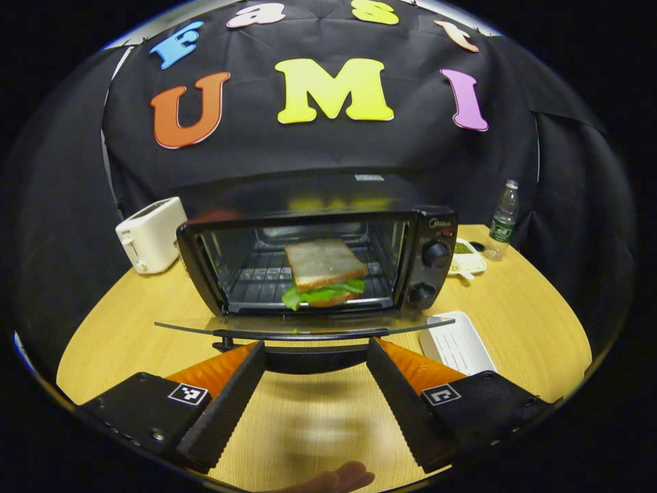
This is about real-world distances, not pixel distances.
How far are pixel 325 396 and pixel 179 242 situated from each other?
259mm

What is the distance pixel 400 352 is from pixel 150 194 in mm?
789

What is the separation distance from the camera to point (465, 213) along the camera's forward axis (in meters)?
0.621

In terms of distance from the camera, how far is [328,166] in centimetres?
53.9

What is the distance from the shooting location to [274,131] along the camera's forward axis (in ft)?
1.605

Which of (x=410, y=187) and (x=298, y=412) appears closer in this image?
(x=298, y=412)

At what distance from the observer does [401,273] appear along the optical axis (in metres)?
0.245

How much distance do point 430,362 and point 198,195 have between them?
26.43 inches

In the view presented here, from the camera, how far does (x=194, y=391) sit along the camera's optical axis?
60mm

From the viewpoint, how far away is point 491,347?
0.222m

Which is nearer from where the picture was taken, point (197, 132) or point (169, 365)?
point (169, 365)

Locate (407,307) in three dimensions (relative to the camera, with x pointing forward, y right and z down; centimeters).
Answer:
(27.4, 10.9, 9.4)

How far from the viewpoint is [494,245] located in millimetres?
377

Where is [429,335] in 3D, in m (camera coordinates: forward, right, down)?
(0.231, 0.127, 0.124)

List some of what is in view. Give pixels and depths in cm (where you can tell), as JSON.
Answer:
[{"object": "white toaster", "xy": [150, 234], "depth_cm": 35.9}, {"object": "water bottle", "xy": [503, 220]}, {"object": "round wooden table", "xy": [118, 329]}, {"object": "electric oven", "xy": [341, 194]}, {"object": "white rectangular bin", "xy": [458, 344], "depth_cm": 22.7}, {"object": "small divided dish", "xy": [465, 260], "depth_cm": 38.6}]

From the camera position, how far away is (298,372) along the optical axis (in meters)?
0.132

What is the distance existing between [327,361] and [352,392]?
0.124m

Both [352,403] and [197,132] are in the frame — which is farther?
[197,132]
